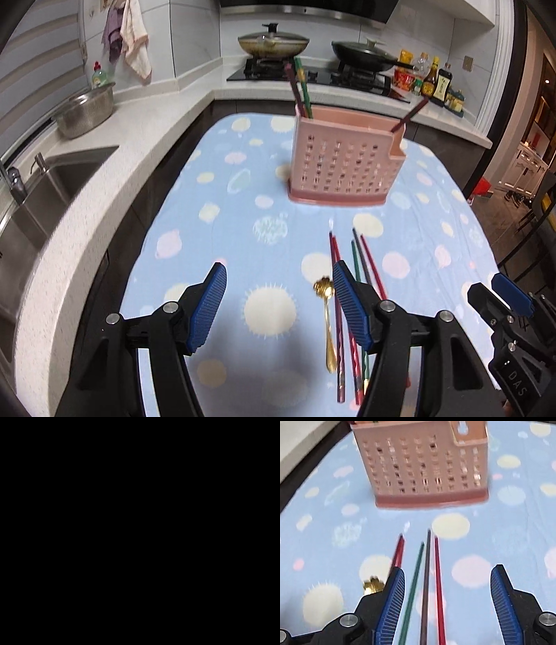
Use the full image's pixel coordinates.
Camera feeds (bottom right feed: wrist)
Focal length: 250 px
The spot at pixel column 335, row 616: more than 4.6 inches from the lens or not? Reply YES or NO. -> YES
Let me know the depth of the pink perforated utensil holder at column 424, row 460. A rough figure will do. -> Approx. 13 inches
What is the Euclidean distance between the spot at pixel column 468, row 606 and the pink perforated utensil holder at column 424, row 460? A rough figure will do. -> Approx. 8 inches
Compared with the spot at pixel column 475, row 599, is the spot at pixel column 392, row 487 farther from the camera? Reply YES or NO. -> YES
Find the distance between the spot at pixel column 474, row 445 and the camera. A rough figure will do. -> Approx. 12 inches
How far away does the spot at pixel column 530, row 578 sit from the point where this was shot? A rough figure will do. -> Approx. 11 inches
